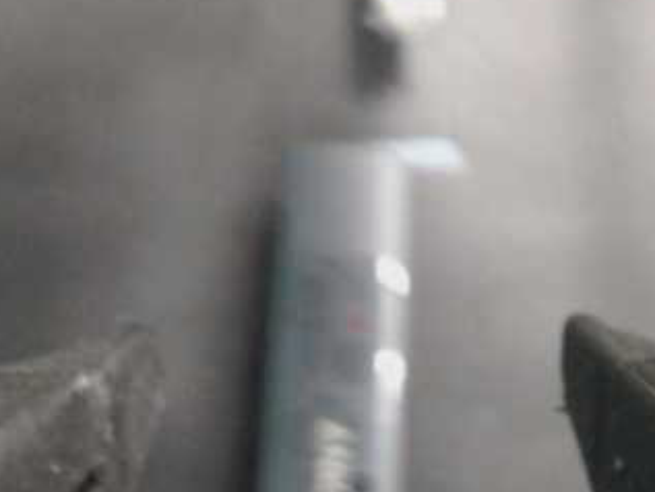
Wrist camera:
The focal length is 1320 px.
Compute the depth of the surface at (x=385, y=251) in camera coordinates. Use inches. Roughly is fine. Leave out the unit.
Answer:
10
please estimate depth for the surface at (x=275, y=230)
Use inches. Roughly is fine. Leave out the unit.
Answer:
11
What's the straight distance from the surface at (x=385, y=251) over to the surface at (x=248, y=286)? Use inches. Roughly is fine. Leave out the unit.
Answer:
1
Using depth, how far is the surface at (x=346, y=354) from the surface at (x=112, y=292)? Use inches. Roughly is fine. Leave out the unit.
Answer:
2
